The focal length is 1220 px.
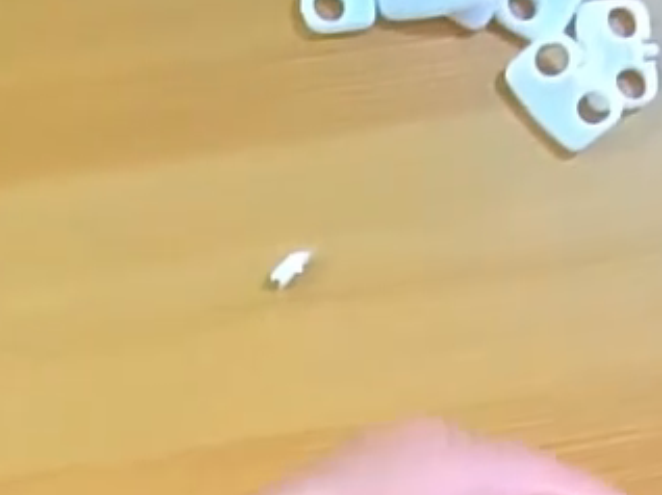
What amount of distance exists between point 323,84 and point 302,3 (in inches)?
0.53

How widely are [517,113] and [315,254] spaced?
4.0cm

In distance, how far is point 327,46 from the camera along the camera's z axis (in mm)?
197

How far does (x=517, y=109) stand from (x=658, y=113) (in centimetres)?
2.4

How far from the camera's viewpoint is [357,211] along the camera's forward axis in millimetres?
194

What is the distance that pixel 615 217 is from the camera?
20.3 cm

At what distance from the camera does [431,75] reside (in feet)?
0.652

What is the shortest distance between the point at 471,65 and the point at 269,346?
0.184 feet

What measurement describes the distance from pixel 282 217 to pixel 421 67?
1.32 inches

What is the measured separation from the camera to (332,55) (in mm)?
197

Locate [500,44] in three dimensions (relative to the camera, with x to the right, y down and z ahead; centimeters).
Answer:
(2.7, -3.3, 20.0)

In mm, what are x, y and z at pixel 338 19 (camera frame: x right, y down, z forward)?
(1, -36, 197)

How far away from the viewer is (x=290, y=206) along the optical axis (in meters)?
0.192

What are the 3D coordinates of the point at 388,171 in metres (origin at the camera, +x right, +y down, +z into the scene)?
(0.009, -0.012, 0.196)

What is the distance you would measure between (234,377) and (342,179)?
36mm

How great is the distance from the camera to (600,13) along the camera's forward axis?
0.203m

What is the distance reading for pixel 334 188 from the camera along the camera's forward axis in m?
0.194

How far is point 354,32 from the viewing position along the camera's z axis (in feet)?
0.650
